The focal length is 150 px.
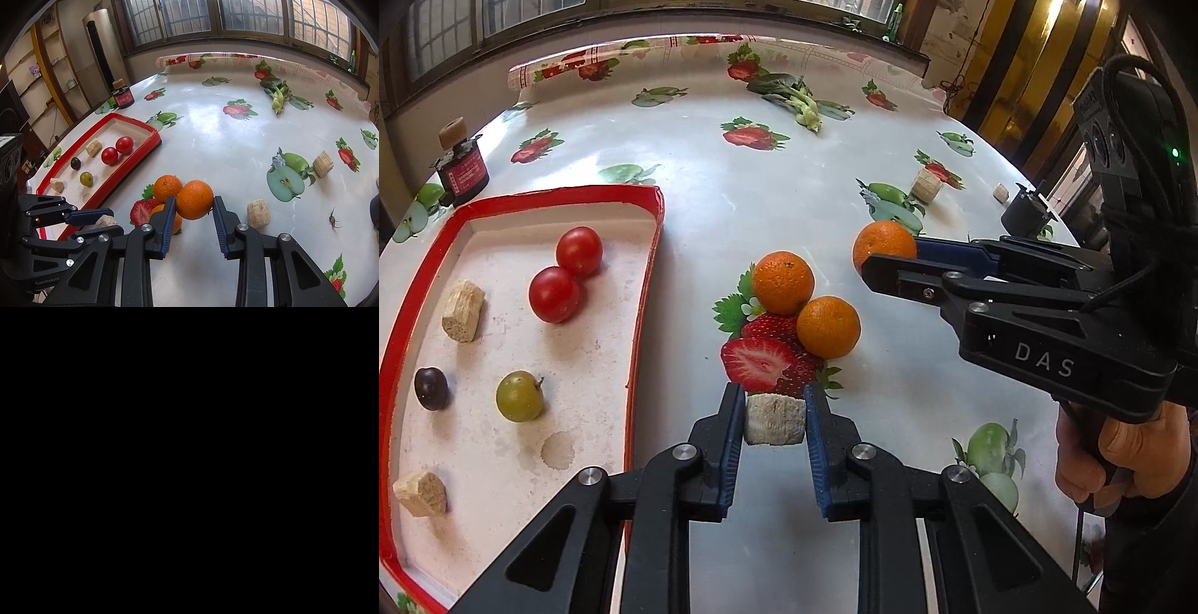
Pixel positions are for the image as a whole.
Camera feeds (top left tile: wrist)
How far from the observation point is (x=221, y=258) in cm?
12.6

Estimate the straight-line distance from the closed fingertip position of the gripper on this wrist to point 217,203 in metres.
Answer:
0.03

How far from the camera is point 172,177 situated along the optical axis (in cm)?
16.9

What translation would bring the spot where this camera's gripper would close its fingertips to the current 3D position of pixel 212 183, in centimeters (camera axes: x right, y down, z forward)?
(2.4, -0.9, 5.6)

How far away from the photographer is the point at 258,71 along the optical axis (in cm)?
38.8

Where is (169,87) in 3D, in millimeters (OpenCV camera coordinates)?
(-79, -250, 432)

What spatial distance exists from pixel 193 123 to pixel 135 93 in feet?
1.09

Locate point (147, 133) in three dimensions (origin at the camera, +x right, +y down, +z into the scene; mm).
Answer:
(-86, -55, 260)

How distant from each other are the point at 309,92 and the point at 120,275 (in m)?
0.60

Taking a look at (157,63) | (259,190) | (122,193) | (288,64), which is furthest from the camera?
(157,63)

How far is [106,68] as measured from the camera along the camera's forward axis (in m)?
1.31

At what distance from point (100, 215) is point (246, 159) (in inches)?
8.06

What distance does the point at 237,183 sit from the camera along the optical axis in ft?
0.59

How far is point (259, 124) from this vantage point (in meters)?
0.25

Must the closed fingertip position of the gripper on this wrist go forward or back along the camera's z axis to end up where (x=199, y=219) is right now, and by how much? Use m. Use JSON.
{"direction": "forward", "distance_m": 0.029}

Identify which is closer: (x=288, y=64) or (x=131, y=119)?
(x=131, y=119)

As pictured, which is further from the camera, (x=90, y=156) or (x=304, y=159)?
(x=90, y=156)

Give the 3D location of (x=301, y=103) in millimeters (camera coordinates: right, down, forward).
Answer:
(290, -159, 284)

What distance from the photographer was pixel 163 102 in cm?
35.8

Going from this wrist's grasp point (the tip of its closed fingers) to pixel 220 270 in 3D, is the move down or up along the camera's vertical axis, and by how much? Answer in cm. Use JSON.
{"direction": "down", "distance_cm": 7.5}

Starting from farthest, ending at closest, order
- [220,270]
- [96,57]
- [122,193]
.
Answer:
1. [96,57]
2. [122,193]
3. [220,270]

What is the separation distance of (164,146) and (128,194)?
0.328ft

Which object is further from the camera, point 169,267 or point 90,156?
point 90,156

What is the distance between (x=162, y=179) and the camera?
0.541 ft

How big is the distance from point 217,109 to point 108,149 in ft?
0.76

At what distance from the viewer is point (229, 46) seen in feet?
2.96

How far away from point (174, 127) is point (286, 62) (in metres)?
0.42
